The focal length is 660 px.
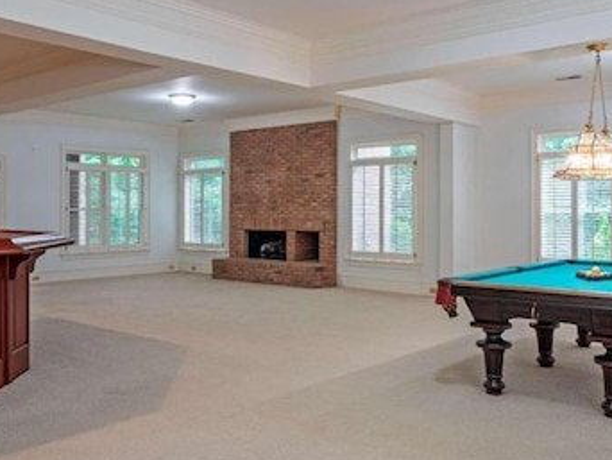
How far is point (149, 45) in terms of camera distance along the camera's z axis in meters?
5.02

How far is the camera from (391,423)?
3802 millimetres

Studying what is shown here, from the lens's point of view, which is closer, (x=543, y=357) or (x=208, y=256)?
(x=543, y=357)

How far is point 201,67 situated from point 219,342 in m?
2.43

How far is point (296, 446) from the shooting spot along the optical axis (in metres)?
3.46

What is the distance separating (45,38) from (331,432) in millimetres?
3289

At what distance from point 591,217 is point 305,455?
20.3 feet

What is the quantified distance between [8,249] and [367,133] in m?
6.61

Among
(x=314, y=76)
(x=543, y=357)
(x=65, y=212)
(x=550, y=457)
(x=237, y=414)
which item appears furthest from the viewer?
(x=65, y=212)

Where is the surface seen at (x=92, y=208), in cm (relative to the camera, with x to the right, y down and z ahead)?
(-365, -38, 1137)

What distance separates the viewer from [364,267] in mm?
10125

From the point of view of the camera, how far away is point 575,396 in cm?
432

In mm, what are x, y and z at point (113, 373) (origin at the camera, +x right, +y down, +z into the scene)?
(-1414, 1050, 4936)

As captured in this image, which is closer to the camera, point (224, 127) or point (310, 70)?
point (310, 70)

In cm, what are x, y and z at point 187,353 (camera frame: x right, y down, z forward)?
(-99, 103, 558)

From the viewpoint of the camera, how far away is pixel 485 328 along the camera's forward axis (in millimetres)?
4422

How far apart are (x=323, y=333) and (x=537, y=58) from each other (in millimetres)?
3168

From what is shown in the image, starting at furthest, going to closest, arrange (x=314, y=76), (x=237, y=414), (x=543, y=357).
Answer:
(x=314, y=76) > (x=543, y=357) > (x=237, y=414)

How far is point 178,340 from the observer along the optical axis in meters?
6.08

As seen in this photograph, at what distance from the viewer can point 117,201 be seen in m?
11.7

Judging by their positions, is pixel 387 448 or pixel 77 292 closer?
pixel 387 448

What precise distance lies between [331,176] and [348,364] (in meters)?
5.55

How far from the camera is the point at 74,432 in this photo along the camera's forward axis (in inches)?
145
